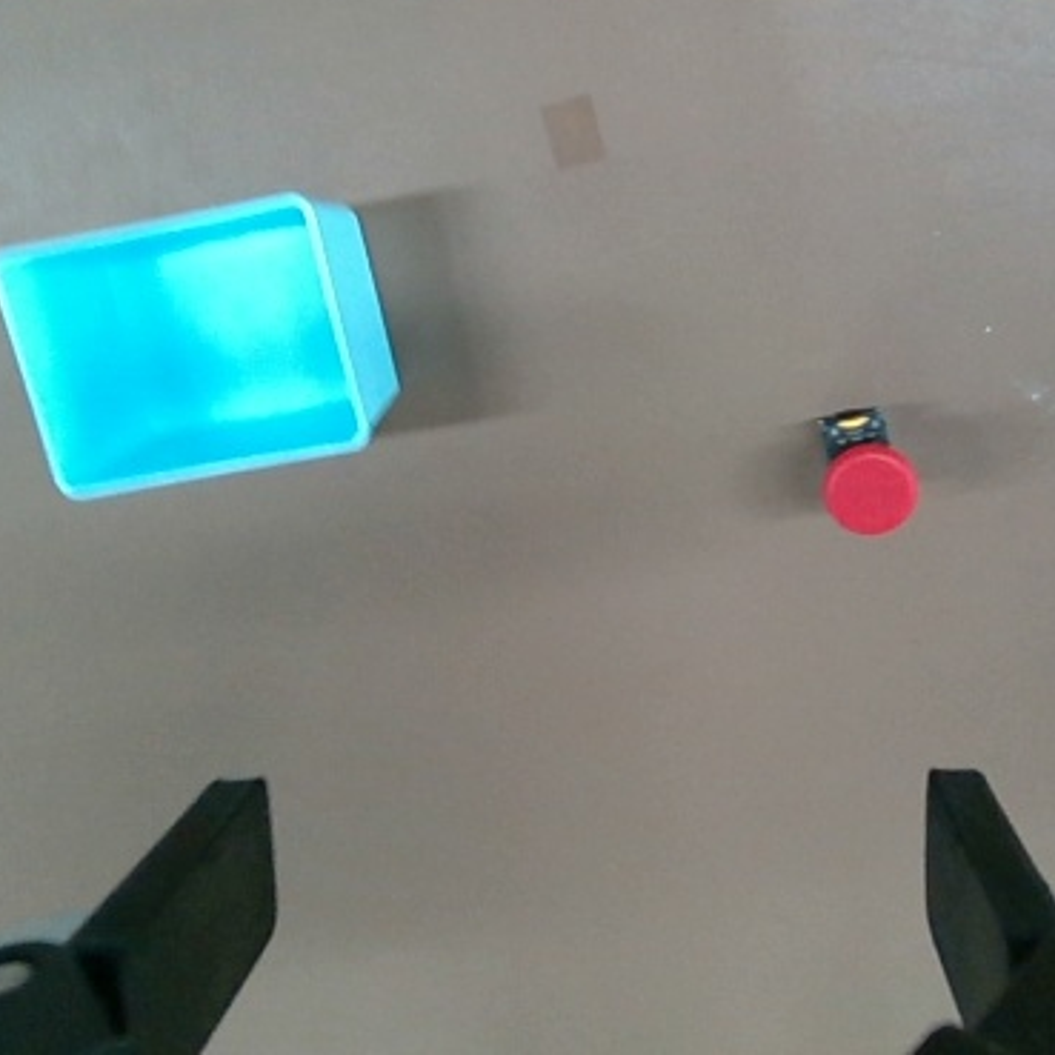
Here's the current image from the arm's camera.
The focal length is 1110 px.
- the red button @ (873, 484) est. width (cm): 3.9
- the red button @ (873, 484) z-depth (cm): 46.6
